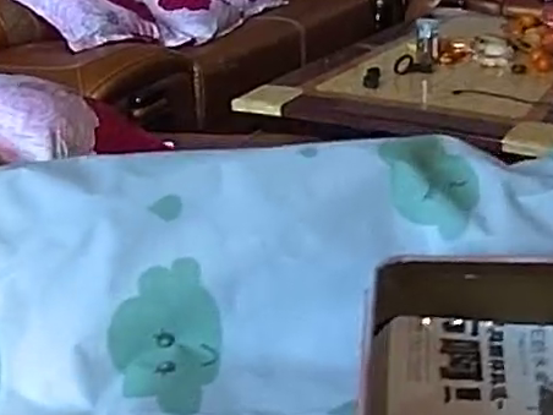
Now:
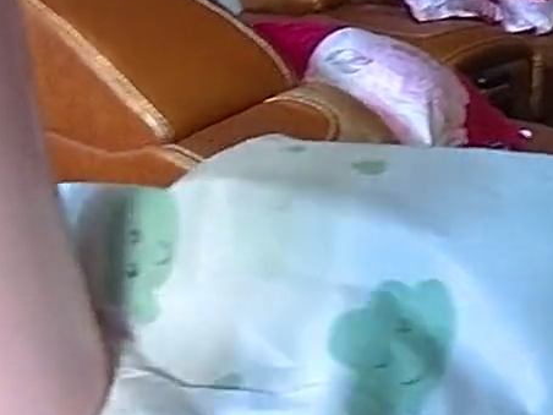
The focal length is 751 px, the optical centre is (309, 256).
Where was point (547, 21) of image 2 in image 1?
[207, 30]
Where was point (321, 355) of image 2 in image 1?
out of view
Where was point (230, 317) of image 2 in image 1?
out of view
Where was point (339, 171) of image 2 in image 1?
out of view
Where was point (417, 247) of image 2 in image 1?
out of view
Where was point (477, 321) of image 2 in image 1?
out of view
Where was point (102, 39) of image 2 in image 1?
out of view
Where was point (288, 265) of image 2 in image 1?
out of view
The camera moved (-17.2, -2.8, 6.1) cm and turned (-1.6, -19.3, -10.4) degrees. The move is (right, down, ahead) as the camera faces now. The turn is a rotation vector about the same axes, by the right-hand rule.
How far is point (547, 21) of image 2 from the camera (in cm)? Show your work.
Same point in image 1: (207, 30)
Lens distortion: too large to triangulate
Depth by eye ≈ 243.5 cm
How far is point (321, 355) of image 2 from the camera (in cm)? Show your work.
Same point in image 1: out of view, so can't triangulate
Depth by eye ≈ 26.2 cm
